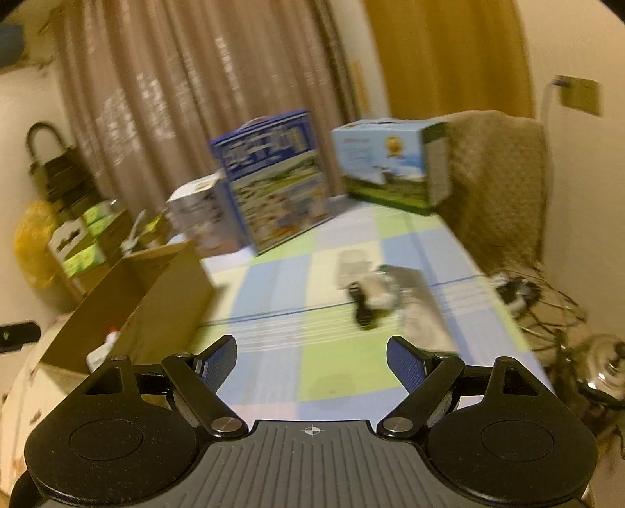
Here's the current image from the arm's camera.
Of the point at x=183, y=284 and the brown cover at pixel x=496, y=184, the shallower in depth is the point at x=183, y=284.
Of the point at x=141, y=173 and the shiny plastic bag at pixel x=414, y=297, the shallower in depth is the shiny plastic bag at pixel x=414, y=297.
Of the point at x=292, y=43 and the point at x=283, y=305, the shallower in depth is the point at x=283, y=305.
